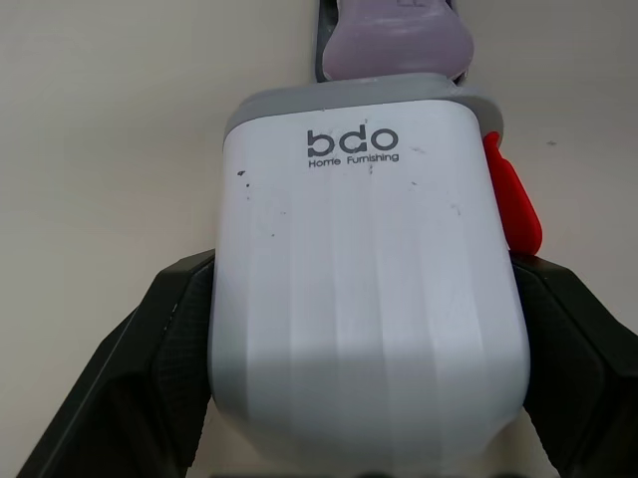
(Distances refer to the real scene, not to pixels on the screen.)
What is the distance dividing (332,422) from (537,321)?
42 millimetres

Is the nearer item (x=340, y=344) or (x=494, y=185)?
(x=340, y=344)

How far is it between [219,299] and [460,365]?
1.78 inches

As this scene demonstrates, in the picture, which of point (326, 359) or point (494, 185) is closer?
point (326, 359)

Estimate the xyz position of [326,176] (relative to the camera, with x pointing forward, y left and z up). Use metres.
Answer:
(0.082, -0.002, 0.013)

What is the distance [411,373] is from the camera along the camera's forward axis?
0.209 ft

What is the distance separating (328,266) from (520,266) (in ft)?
0.128

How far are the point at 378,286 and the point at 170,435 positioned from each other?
4.3 cm

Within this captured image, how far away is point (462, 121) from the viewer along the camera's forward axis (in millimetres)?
86

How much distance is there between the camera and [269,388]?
67 mm

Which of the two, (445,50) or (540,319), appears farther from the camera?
(445,50)

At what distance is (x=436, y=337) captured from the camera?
0.214ft

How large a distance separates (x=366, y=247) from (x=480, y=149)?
0.037m

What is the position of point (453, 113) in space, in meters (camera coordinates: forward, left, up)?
(0.086, -0.030, 0.028)

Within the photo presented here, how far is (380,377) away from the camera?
64 mm

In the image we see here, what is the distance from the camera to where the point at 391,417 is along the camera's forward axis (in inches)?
2.53

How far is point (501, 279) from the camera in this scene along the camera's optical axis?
72mm

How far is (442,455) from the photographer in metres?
0.067

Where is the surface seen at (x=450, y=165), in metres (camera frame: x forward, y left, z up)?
(0.080, -0.027, 0.015)

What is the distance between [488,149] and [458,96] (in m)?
0.016

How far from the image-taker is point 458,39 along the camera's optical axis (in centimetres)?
11.1
